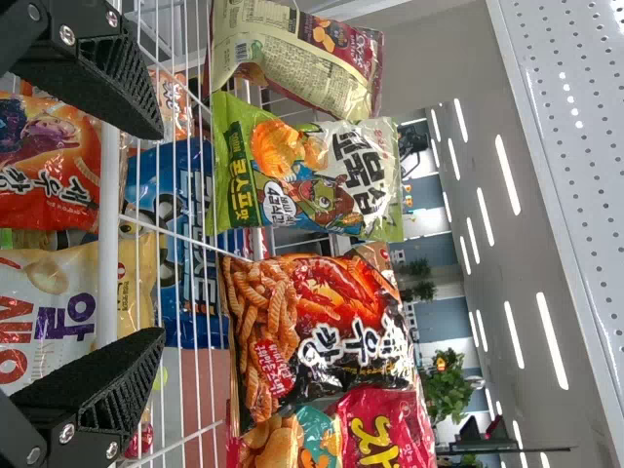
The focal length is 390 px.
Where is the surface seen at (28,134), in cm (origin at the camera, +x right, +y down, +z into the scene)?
(-30.0, -10.2, 39.7)

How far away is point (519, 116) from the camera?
440 mm

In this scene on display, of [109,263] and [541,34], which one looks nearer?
[109,263]

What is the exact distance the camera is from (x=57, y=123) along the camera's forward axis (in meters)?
0.417

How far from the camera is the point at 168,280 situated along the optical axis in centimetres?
43.0

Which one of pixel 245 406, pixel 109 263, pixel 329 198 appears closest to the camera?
pixel 109 263

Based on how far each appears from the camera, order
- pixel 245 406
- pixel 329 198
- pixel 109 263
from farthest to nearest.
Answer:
pixel 329 198
pixel 245 406
pixel 109 263

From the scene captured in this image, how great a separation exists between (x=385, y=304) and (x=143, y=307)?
9.81 inches

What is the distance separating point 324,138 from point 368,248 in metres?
0.139

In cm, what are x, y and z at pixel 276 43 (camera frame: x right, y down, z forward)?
(-4.6, -21.9, 44.3)

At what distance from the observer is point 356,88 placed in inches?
19.86

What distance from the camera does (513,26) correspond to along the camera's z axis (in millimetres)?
464

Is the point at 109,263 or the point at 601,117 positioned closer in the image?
the point at 109,263

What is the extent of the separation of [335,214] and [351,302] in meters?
0.102

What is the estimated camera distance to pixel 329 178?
44.4cm

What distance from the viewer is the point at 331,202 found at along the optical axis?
1.432 ft

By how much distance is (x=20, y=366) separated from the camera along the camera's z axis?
0.337 m

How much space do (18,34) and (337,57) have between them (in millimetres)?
446

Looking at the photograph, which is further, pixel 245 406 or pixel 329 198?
pixel 329 198

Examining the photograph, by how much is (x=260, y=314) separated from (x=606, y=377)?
329mm

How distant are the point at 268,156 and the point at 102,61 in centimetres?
31.2

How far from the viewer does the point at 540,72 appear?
0.442 m

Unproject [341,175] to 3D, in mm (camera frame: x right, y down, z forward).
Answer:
(30, -66, 448)
